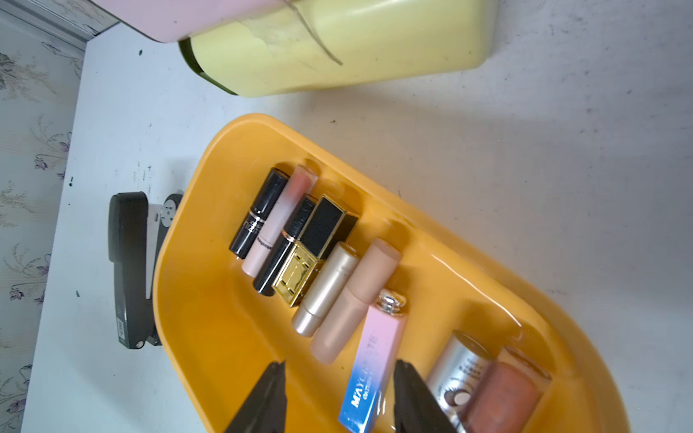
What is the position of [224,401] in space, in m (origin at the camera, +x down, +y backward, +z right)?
(0.111, -0.177, -0.078)

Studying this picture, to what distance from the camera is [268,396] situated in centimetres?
7.7

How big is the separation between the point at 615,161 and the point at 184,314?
0.931 ft

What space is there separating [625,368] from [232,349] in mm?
230

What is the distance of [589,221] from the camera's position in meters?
0.15

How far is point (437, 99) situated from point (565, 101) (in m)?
0.07

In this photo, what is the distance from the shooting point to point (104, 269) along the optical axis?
0.38m

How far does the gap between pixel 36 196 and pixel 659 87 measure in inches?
32.17

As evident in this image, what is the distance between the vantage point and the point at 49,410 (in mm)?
409

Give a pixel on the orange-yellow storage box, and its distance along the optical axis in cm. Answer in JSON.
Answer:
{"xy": [212, 307], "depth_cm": 23.2}

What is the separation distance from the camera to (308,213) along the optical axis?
0.20 metres

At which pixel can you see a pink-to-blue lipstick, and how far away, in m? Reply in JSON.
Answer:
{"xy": [373, 358], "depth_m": 0.168}

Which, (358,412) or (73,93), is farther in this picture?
(73,93)

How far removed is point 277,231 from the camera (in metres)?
0.21

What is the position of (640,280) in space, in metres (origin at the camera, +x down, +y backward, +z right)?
(0.028, -0.136, 0.135)

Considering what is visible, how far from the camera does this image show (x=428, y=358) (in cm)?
17.3

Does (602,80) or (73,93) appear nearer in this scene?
(602,80)

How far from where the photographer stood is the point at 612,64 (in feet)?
0.49

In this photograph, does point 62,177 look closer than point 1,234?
No

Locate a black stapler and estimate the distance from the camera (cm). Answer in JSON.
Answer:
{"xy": [128, 271], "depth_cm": 26.6}
